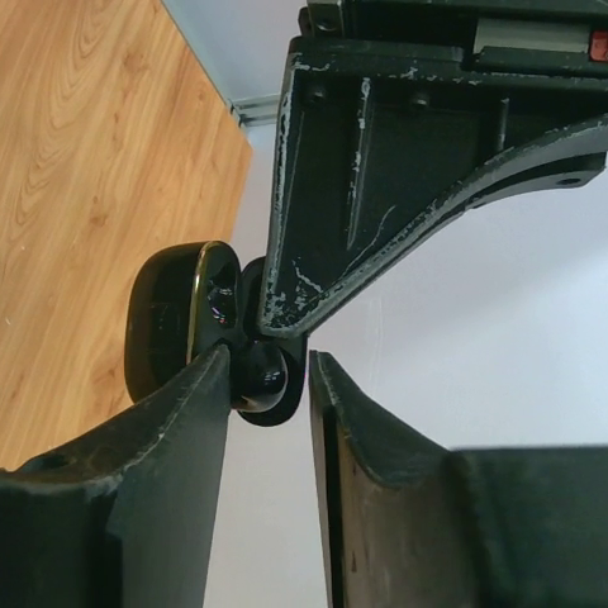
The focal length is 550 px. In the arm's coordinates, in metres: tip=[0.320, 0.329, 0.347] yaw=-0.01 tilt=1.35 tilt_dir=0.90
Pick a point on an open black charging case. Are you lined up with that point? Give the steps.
Open black charging case: pixel (167, 317)
Going straight down, the gripper lands at: (242, 365)
Gap right in the picture ≈ -0.009 m
Gap up in the picture ≈ 0.013 m
Picture right, in the arm's axes = (cos(yaw), sin(yaw)) = (cos(-0.01), sin(-0.01)) = (1.000, -0.010)
Picture up, in the arm's axes = (-sin(yaw), cos(yaw)) = (0.010, 1.000)
Move = gap right × picture right + gap up × picture up = -0.009 × (1.000, -0.010) + 0.013 × (0.010, 1.000) = (-0.009, 0.013) m
Target = tip + move = (0.320, 0.329) + (-0.009, 0.013) = (0.311, 0.342) m
Length of the move = √((-0.009)² + 0.013²) = 0.016 m
Lined up (within 0.02 m)? 0.016 < 0.02, so yes
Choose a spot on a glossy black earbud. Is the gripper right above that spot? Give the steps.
Glossy black earbud: pixel (266, 376)
Going straight down, the gripper lands at: (242, 365)
Gap right in the picture ≈ 0.008 m
Gap up in the picture ≈ -0.004 m
Picture right, in the arm's axes = (cos(yaw), sin(yaw)) = (cos(-0.01), sin(-0.01)) = (1.000, -0.010)
Picture up, in the arm's axes = (-sin(yaw), cos(yaw)) = (0.010, 1.000)
Move = gap right × picture right + gap up × picture up = 0.008 × (1.000, -0.010) + (-0.004) × (0.010, 1.000) = (0.008, -0.004) m
Target = tip + move = (0.320, 0.329) + (0.008, -0.004) = (0.328, 0.325) m
Length of the move = √(0.008² + (-0.004)²) = 0.009 m
Lined up (within 0.02 m)? 0.009 < 0.02, so yes
